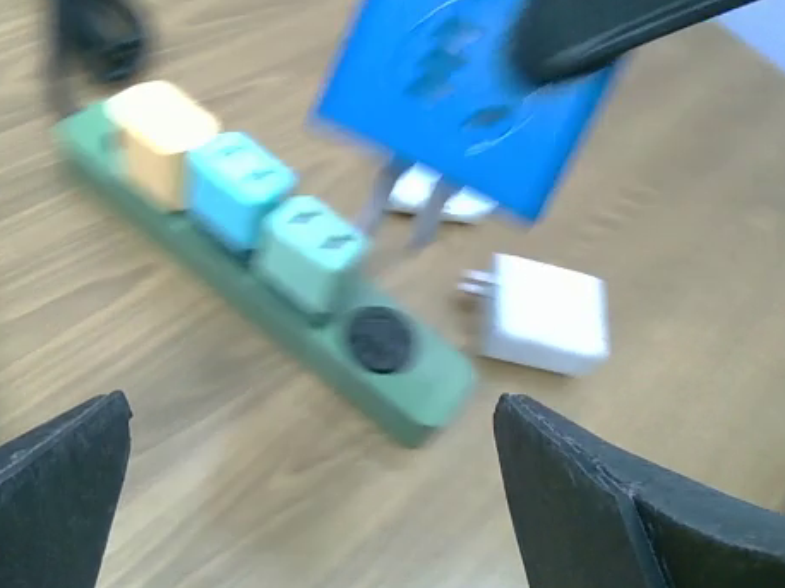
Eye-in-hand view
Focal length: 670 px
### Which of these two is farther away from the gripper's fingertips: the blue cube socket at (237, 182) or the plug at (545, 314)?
the plug

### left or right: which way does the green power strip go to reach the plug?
right

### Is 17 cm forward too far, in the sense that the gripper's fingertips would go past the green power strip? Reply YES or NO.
YES

